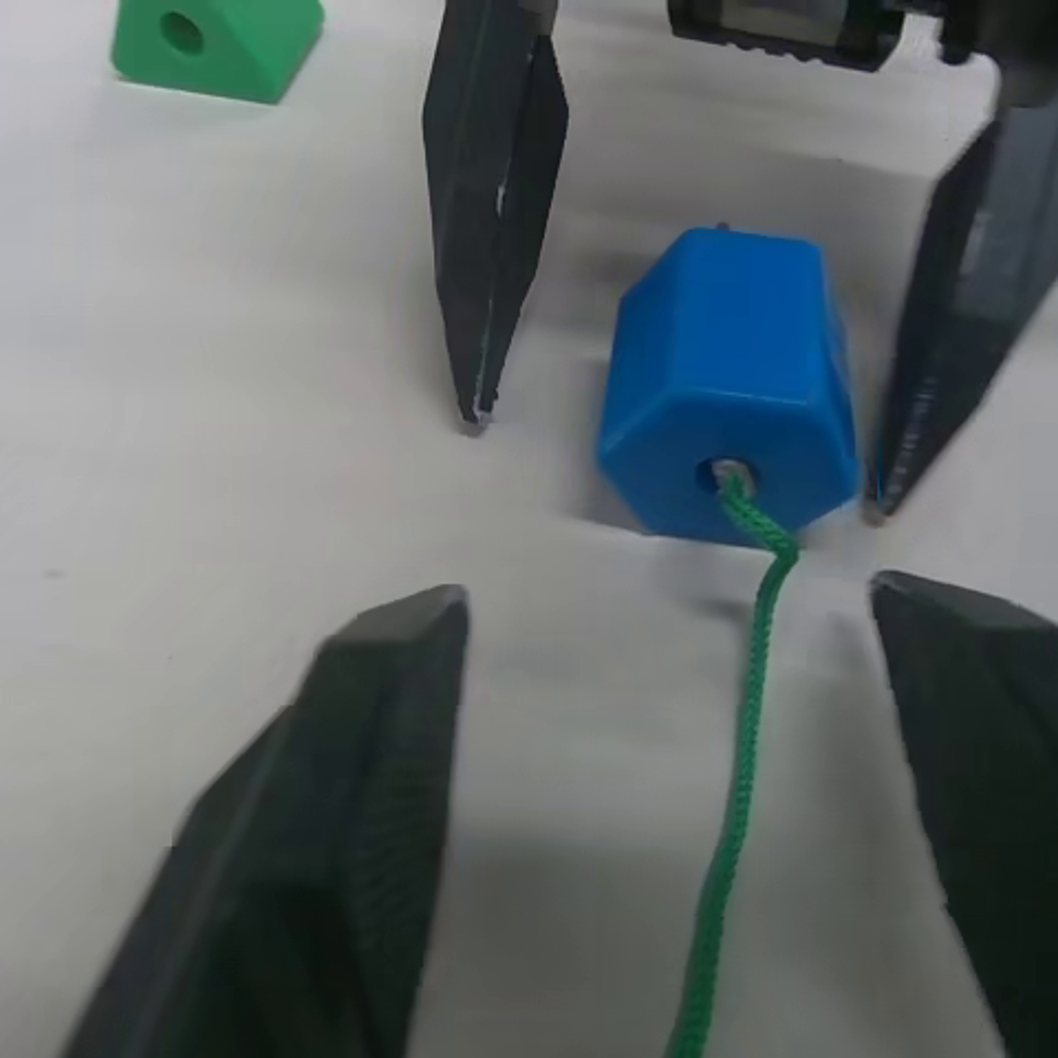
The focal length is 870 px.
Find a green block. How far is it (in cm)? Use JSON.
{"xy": [239, 49], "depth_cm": 15.6}
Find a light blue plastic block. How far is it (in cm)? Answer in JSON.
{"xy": [730, 336], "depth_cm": 9.9}
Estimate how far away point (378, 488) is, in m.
0.118
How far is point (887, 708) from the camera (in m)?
0.105
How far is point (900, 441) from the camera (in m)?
0.112
